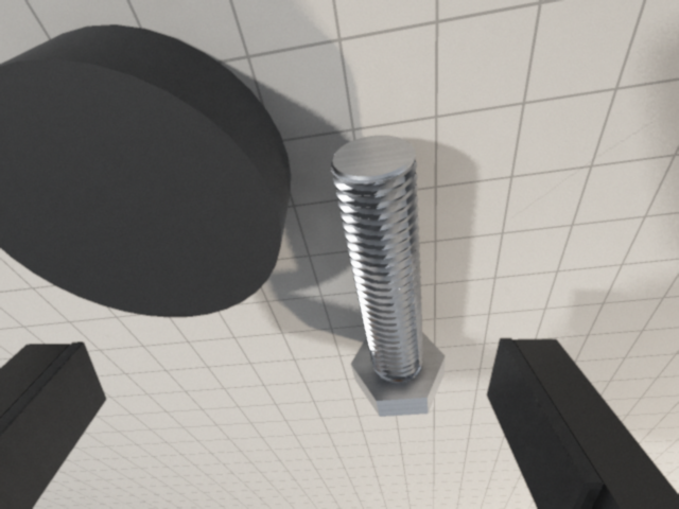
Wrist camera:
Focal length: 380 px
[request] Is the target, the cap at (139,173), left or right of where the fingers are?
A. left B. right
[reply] A. left
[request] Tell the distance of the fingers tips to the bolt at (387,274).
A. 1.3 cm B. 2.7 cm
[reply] B. 2.7 cm
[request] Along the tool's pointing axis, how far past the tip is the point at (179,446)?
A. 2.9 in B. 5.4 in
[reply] A. 2.9 in
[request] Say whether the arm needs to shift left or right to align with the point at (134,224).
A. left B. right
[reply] A. left
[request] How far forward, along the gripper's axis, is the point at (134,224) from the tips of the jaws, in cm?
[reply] 0.8 cm.
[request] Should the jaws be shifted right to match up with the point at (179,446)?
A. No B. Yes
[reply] A. No
